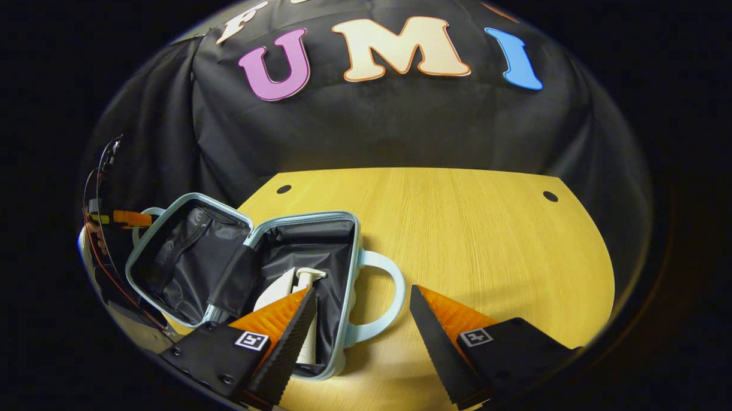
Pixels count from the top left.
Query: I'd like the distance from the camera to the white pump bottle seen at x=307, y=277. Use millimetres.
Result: Roughly 303 millimetres from the viewpoint.
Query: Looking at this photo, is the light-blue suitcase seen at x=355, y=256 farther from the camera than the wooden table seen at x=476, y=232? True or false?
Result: False
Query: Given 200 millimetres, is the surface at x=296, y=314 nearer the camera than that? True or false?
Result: True
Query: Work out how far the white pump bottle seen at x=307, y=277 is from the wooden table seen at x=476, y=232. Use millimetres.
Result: It's about 360 millimetres.
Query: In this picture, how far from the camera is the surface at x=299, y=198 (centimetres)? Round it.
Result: Roughly 62 centimetres.
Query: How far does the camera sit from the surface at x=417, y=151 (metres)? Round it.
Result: 0.64 metres or so.
